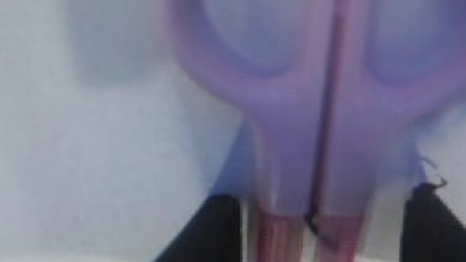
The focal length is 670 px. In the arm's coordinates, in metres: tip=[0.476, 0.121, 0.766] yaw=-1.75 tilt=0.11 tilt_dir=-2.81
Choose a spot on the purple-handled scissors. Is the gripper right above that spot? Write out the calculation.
Purple-handled scissors: at (324, 118)
Where the gripper would land: (320, 240)
Offset right in the picture ≈ 0.000 m
Offset up in the picture ≈ 0.026 m
Picture right, in the arm's axes = (cos(yaw), sin(yaw)) = (cos(-1.75), sin(-1.75)) = (-0.178, -0.984)
Picture up, in the arm's axes = (-sin(yaw), cos(yaw)) = (0.984, -0.178)
Move = offset right * picture right + offset up * picture up = 0.000 * (-0.178, -0.984) + 0.026 * (0.984, -0.178) = (0.026, -0.005) m
Goal = tip + move = (0.476, 0.121) + (0.026, -0.005) = (0.502, 0.116) m
Length of the move = sqrt(0.026^2 + (-0.005)^2) = 0.026 m
Lined up (within 0.02 m)? 0.026 >= 0.02, so no
